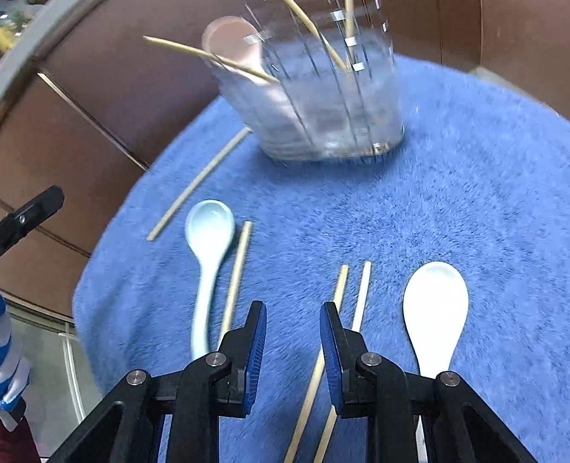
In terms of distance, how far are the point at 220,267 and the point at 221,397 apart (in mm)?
180

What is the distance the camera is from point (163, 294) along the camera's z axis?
253 millimetres

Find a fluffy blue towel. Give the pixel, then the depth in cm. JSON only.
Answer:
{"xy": [478, 215], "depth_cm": 16.9}

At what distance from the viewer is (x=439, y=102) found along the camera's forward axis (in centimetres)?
23.1

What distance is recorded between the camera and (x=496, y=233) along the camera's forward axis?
0.514 feet

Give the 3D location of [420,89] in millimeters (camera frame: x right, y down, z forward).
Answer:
(157, -170, 248)

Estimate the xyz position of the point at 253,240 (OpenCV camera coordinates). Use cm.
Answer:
(-2.9, 0.8, 23.9)

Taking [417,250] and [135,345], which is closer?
[417,250]

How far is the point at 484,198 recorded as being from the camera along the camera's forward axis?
0.17m

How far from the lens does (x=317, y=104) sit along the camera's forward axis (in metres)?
0.18

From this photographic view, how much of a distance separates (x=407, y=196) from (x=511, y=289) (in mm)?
115

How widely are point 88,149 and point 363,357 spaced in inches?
19.79

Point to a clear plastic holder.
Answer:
[321,100]

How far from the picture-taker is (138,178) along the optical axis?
17.78 inches

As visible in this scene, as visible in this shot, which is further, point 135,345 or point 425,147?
point 135,345

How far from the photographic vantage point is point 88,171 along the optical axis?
37.8 centimetres

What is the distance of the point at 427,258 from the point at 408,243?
0.02 meters

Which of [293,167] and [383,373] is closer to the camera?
[383,373]

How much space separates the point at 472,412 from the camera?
46 mm
